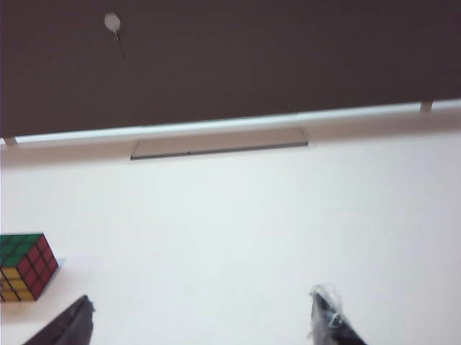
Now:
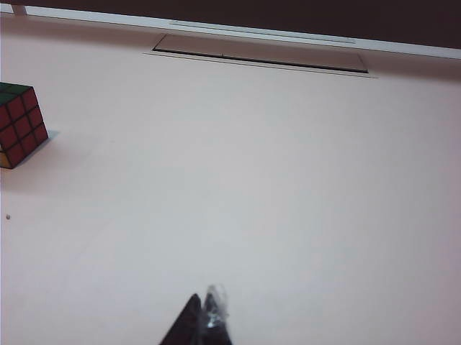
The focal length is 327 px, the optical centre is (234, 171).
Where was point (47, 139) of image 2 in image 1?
[58, 267]
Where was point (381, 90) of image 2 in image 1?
[320, 160]
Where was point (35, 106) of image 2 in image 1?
[46, 246]
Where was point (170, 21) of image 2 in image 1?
[139, 127]
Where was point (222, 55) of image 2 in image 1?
[189, 152]
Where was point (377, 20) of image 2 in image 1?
[308, 98]
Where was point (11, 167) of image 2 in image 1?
[35, 299]
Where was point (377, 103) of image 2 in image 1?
[317, 174]
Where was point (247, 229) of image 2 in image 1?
[224, 315]
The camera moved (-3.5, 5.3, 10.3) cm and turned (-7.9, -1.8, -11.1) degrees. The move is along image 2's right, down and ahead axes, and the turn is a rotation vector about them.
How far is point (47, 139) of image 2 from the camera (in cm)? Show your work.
Same point in image 1: (58, 267)
Lens distortion: small
Without the rotation = (58, 267) rotated by (7.9, 1.8, 11.1) degrees = (65, 186)
Shift in y = 186 - 139 = 47 px
Pixels from centre = 186 - 171 = 15 px
Depth = (focal length × move down - pixels from centre × move ahead) / shift = (327 × 5.3 - 15 × 10.3) / 47 = (1733.1 - 154.5) / 47 = 1578.6 / 47 = 33.6 cm
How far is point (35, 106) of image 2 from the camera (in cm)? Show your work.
Same point in image 1: (46, 246)
Lens distortion: small
Without the rotation = (46, 246) rotated by (7.9, 1.8, 11.1) degrees = (56, 164)
Shift in y = 164 - 106 = 58 px
Pixels from centre = 164 - 171 = -7 px
Depth = (focal length × move down - pixels from centre × move ahead) / shift = (327 × 5.3 - (-7) × 10.3) / 58 = (1733.1 - (-72.1)) / 58 = 1805.2 / 58 = 31.1 cm
